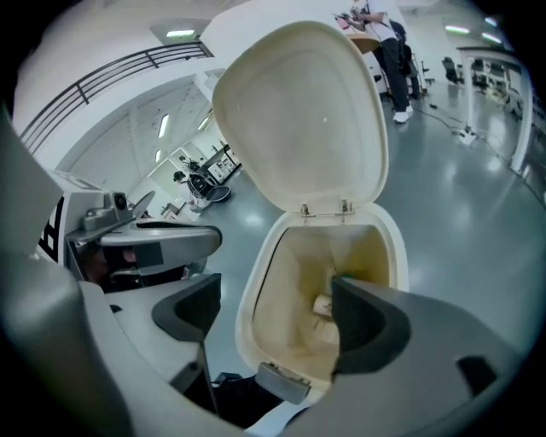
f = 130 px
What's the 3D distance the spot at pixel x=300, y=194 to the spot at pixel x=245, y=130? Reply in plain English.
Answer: Between the spot at pixel x=300, y=194 and the spot at pixel x=245, y=130, the distance is 136mm.
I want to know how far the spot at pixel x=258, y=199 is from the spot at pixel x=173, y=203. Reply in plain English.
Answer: The spot at pixel x=258, y=199 and the spot at pixel x=173, y=203 are 7534mm apart.
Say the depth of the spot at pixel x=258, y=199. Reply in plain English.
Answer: The distance between the lens and the spot at pixel x=258, y=199 is 1300mm.
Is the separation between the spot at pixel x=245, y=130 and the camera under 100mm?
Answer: No.
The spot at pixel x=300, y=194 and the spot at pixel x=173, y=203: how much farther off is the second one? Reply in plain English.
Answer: The front-to-back separation from the spot at pixel x=300, y=194 back to the spot at pixel x=173, y=203 is 6115mm.
